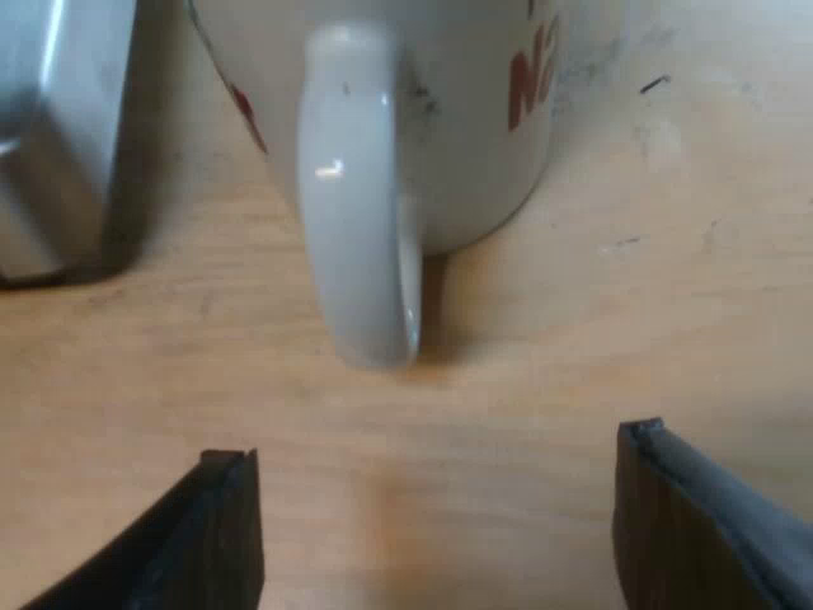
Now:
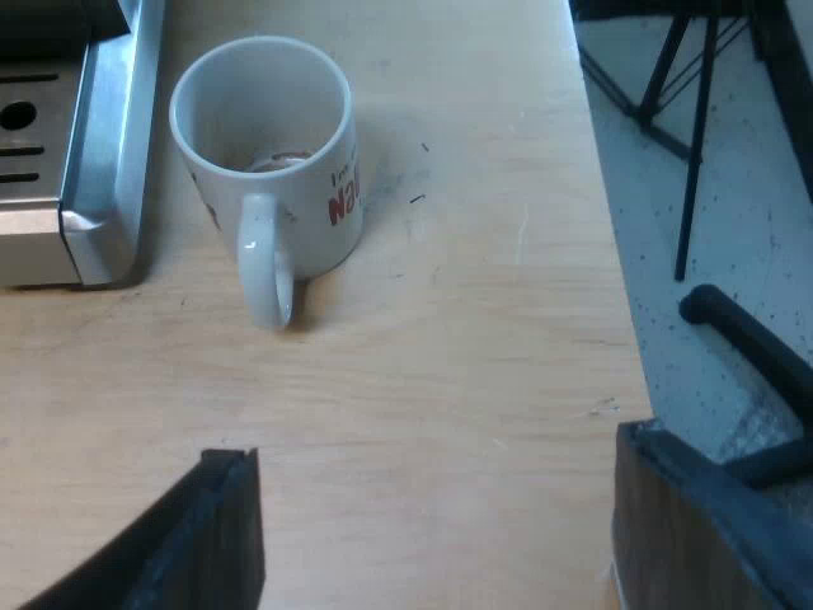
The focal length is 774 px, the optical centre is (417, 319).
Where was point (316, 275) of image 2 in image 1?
[465, 244]
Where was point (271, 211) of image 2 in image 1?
[382, 73]
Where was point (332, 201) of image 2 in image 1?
[518, 61]
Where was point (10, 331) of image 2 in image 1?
out of view
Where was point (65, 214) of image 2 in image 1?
out of view
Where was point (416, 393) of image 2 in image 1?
hidden
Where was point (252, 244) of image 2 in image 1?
[334, 165]
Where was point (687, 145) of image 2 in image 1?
out of view
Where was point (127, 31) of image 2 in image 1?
out of view
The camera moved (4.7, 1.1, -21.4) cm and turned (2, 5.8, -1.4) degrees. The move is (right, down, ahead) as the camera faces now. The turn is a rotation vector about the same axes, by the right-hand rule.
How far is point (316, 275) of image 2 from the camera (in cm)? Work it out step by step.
In image 1: (465, 244)
Lens distortion: small
With the camera's turn undone = (465, 244) rotated by (-2, -5.8, 1.4) degrees = (388, 272)
Parallax in x = 388 - 316 = 72 px
Pixels from centre = 388 - 417 = -29 px
Depth = (focal length * move right - pixels from centre * move ahead) / parallax = (774 * 4.7 - (-29) * (-21.4)) / 72 = (3637.8 - 620.6) / 72 = 3017.2 / 72 = 41.9 cm
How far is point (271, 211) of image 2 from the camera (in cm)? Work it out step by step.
In image 1: (382, 73)
Lens distortion: small
With the camera's turn undone = (382, 73) rotated by (-2, -5.8, 1.4) degrees = (309, 99)
Parallax in y = 99 - 211 = -112 px
Pixels from centre = 99 - 319 = -220 px
Depth = (focal length * move down - pixels from centre * move ahead) / parallax = (774 * 1.1 - (-220) * (-21.4)) / (-112) = (851.4 - 4708) / (-112) = -3856.6 / (-112) = 34.4 cm
